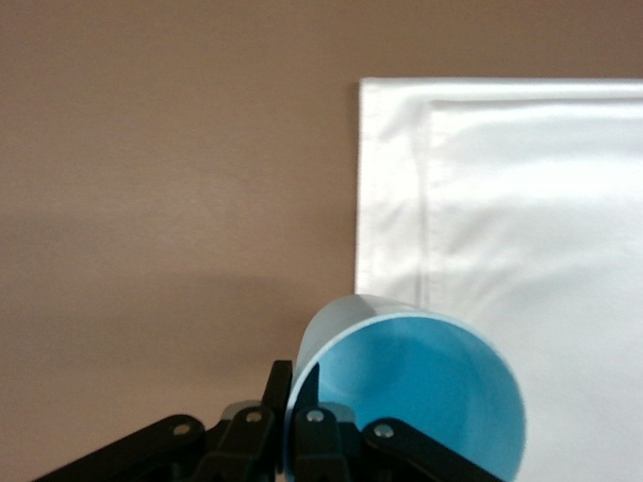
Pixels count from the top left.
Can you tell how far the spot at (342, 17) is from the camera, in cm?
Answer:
27.4 centimeters.
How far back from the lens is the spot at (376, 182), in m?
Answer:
0.278 meters.
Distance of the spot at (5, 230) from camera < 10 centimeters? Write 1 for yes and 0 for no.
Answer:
0
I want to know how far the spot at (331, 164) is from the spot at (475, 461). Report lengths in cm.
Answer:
19.2 centimeters.
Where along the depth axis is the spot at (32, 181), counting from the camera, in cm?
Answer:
28.1 centimeters.
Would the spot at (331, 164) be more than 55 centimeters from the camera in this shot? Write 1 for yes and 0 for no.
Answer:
0
